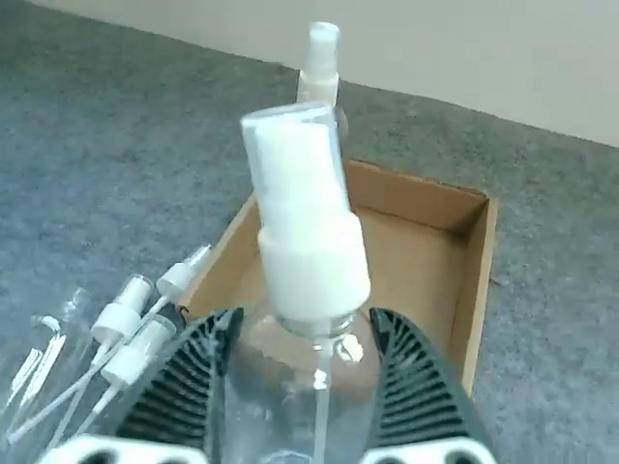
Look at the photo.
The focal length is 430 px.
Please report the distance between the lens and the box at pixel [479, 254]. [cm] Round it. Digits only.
27
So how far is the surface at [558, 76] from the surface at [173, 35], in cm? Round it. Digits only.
41
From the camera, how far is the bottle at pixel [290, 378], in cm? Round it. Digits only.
10
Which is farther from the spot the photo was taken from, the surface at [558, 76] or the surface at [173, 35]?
surface at [173, 35]
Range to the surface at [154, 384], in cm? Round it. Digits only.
9
